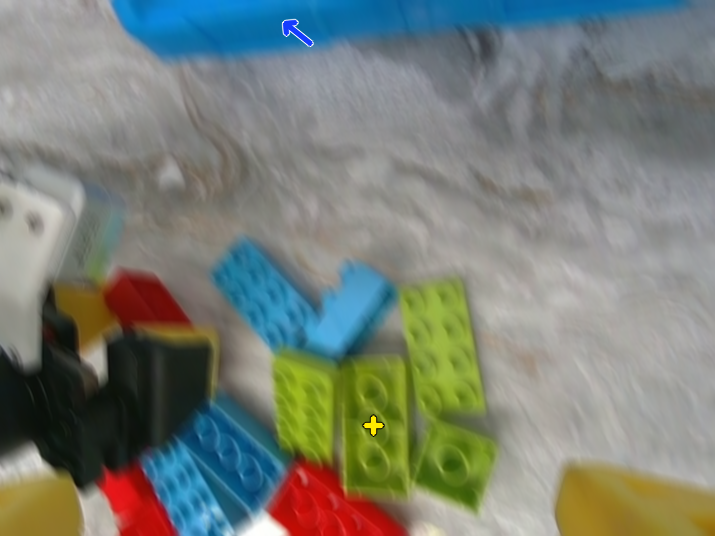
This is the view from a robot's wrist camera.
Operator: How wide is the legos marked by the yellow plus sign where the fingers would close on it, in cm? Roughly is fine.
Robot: 3 cm
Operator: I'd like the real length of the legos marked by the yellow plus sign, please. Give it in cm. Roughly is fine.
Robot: 6 cm
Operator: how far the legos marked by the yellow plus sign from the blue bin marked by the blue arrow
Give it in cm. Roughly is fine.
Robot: 20 cm
